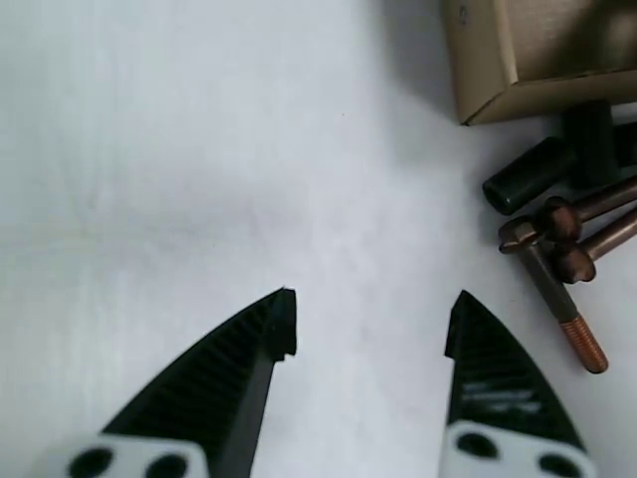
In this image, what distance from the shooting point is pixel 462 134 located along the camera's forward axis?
0.650 feet

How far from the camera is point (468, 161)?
198mm

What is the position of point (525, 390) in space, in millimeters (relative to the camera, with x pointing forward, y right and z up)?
(88, 42, -31)

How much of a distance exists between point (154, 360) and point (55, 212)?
3.10 inches

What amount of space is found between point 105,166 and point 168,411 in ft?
0.473

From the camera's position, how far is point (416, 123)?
0.649 ft

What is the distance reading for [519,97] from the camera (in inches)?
6.50

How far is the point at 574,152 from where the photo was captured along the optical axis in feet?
0.605

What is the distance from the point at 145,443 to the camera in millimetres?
77

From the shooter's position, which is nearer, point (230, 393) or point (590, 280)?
point (230, 393)

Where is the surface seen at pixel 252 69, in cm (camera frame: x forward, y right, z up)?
(19.8, -2.6, 7.2)

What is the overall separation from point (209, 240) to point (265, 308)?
3.38 inches

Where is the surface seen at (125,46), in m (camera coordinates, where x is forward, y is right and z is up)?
(0.198, -0.081, 0.081)

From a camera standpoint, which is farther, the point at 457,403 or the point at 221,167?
the point at 221,167

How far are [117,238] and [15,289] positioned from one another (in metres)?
0.051

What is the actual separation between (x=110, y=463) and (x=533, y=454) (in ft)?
0.223

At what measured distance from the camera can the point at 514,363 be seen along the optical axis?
96 millimetres

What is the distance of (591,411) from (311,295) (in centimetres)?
13.5

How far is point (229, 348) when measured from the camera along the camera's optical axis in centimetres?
10.6

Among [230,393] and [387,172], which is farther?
[387,172]

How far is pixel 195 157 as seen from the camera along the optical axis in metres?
0.199
